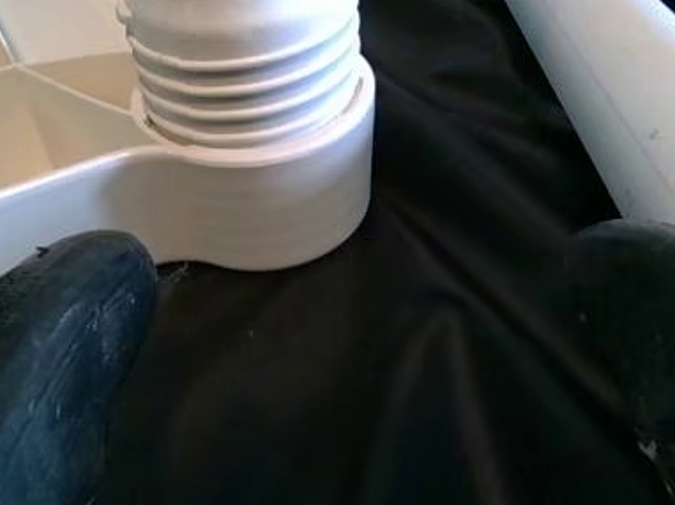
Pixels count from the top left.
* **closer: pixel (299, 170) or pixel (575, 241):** Pixel (575, 241).
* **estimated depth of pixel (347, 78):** 137 mm.
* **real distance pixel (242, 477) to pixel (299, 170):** 56 mm.
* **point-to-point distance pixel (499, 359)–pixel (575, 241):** 45 mm.
